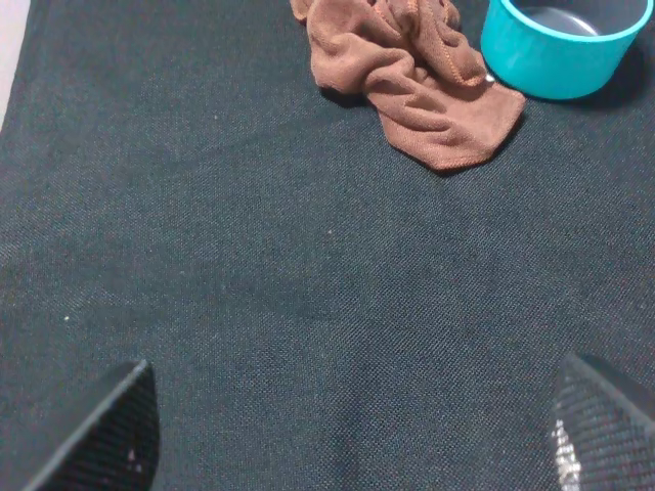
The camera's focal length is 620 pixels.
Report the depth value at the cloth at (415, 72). Roughly 17.8 inches
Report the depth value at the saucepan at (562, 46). Roughly 16.6 inches
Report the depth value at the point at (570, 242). Roughly 15.8 inches
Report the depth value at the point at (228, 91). Roughly 18.4 inches
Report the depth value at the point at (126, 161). Roughly 17.0 inches
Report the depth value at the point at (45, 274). Roughly 15.1 inches
